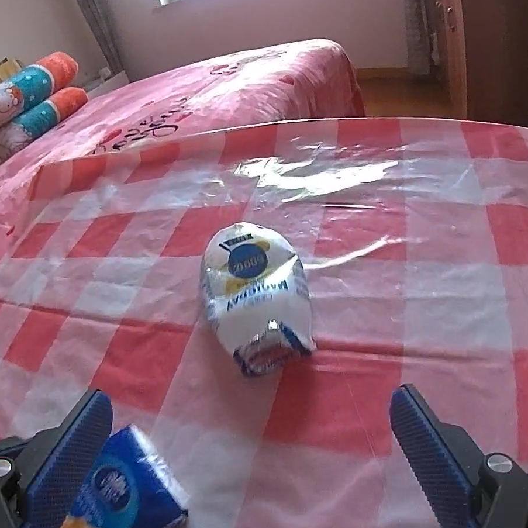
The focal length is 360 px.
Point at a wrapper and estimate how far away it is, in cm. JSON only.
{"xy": [255, 297], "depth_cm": 17.5}
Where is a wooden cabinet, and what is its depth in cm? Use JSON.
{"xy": [480, 22], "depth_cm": 78.5}
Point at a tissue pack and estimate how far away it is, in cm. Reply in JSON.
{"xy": [111, 507], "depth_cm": 13.2}
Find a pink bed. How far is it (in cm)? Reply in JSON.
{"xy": [223, 86], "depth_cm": 90.1}
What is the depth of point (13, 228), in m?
0.712
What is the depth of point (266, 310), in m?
0.168
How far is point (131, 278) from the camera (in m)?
0.250
